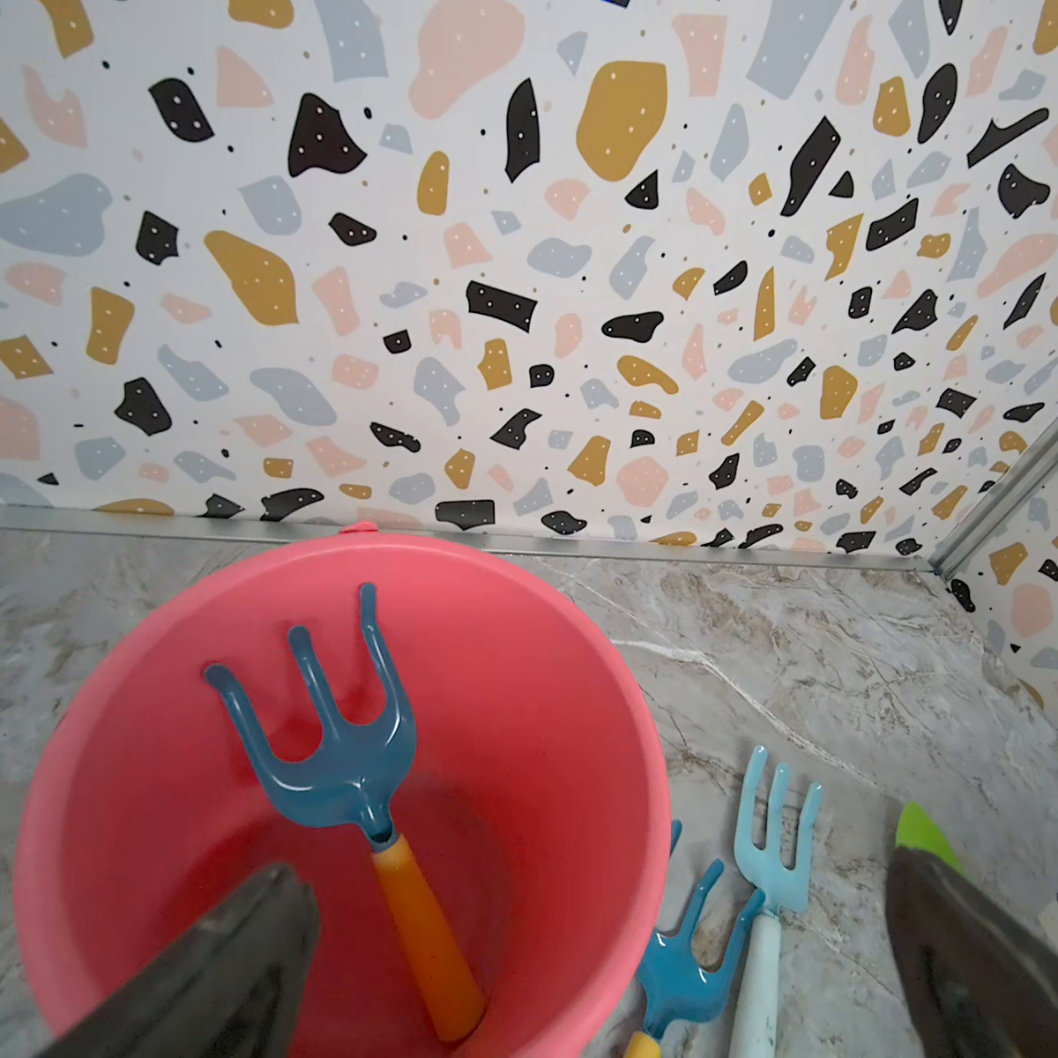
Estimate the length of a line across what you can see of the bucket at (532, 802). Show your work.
Actual size ≈ 20.5 cm
Edge pixels: (39, 764), (668, 828)
Apparent size = √((668 − 39)² + (828 − 764)²) = 632 px
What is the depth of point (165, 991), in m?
0.067
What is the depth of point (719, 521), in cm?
65.5
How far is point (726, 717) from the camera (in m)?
0.501
